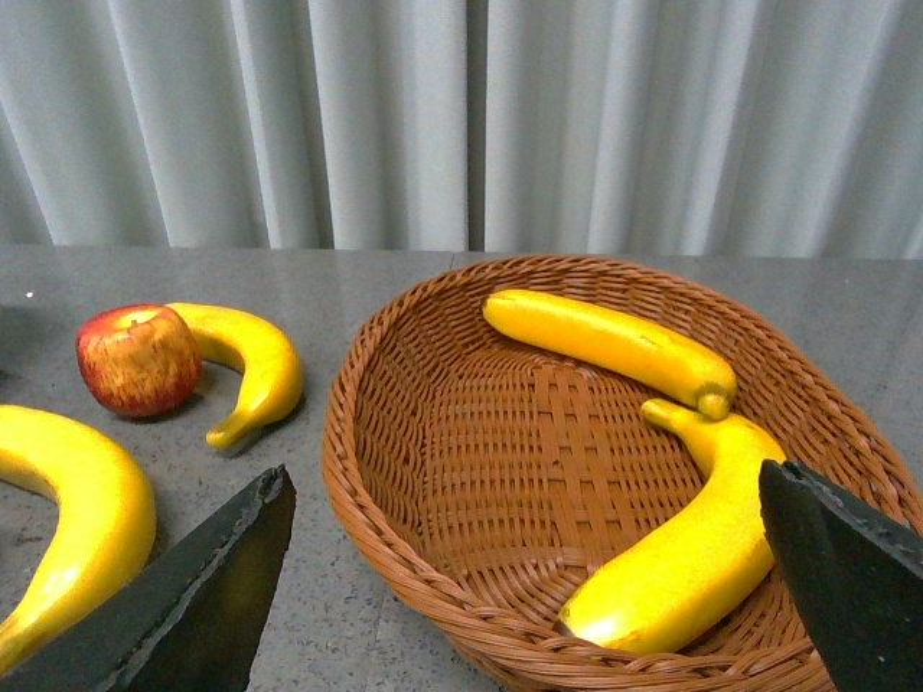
I need to know which of the basket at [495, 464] and the banana at [613, 339] is closer to the gripper fingertips.
(A) the basket (B) the banana
Answer: A
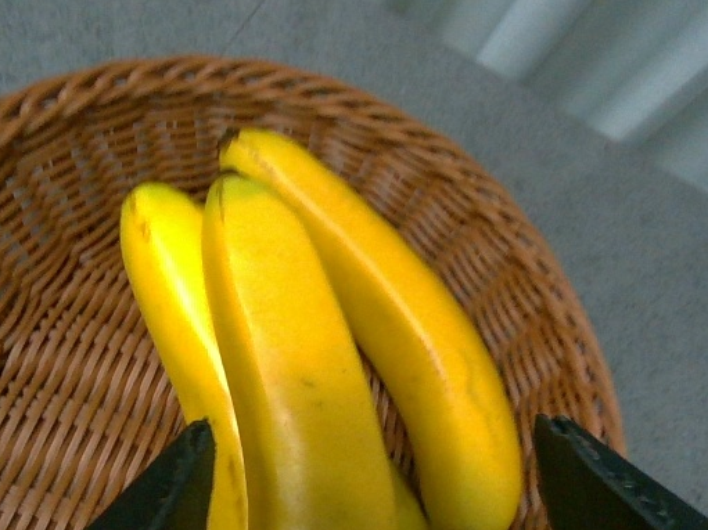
I need to know which of the basket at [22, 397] and the banana at [423, 345] is closer to the gripper fingertips.
(A) the basket (B) the banana
Answer: B
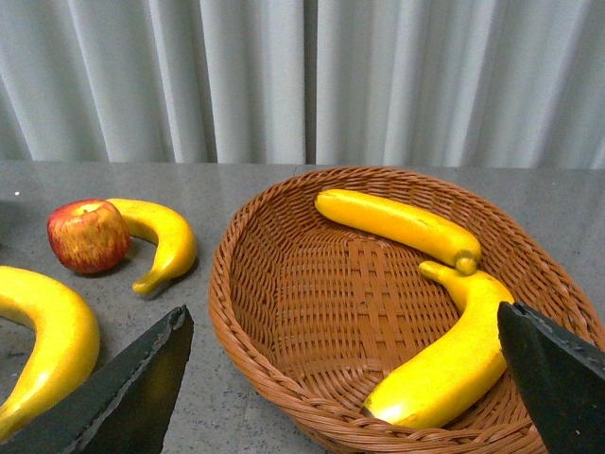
I need to know which of the banana at [412, 226] and the basket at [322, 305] is closer to the gripper fingertips.
(A) the banana (B) the basket
Answer: B
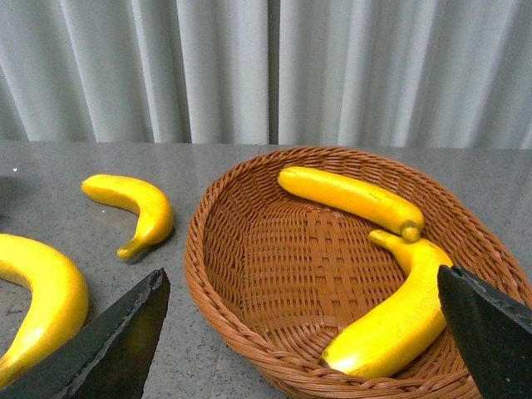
I need to know which of the basket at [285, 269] and the banana at [32, 265] is closer to the gripper fingertips.
(A) the basket (B) the banana
Answer: A
